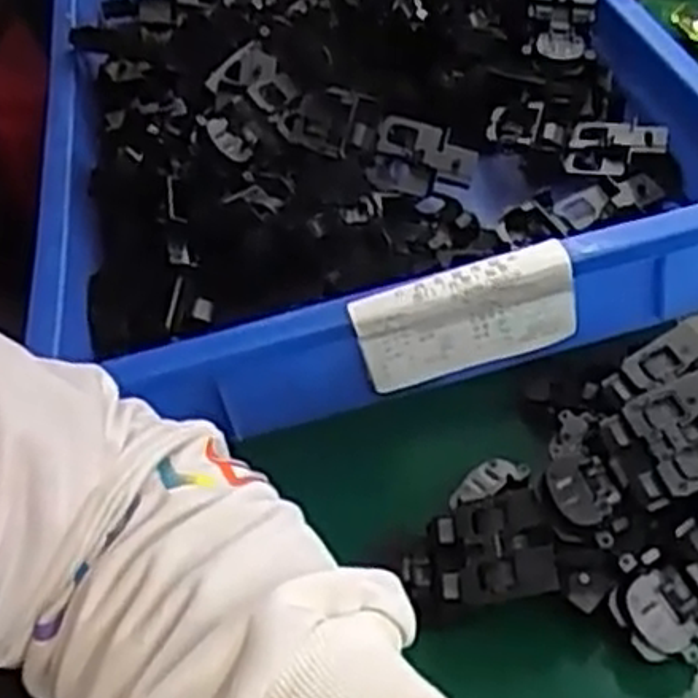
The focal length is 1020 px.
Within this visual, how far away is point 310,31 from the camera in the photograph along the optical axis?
0.623m

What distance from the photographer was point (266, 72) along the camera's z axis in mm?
604

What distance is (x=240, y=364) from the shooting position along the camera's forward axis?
0.452 meters

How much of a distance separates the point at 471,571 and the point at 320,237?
19.2 centimetres

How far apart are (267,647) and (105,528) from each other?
7.9 centimetres

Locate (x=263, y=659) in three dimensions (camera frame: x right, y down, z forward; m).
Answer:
(-0.023, 0.084, 0.293)

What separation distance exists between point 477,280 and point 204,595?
7.77 inches

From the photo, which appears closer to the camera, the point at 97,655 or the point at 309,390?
the point at 97,655

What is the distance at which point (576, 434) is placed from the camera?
0.425 m

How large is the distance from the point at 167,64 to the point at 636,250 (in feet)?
1.149

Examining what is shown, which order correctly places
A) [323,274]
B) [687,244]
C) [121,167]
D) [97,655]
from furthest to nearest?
[121,167]
[323,274]
[687,244]
[97,655]

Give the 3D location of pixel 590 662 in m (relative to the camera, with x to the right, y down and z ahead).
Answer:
(0.095, 0.122, 0.404)

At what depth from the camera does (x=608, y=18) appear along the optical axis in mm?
616

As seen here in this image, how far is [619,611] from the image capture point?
38.6 centimetres

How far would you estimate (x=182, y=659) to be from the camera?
0.305m

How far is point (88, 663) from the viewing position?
1.076 ft

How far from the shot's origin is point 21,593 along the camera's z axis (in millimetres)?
329

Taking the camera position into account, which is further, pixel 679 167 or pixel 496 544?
pixel 679 167

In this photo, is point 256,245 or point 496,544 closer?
point 496,544

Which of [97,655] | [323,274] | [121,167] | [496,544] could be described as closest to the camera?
[97,655]

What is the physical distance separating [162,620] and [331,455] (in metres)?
0.205

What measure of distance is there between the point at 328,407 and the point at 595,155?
0.736ft

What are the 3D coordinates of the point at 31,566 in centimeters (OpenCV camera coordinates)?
(-9.4, 6.4, 32.4)
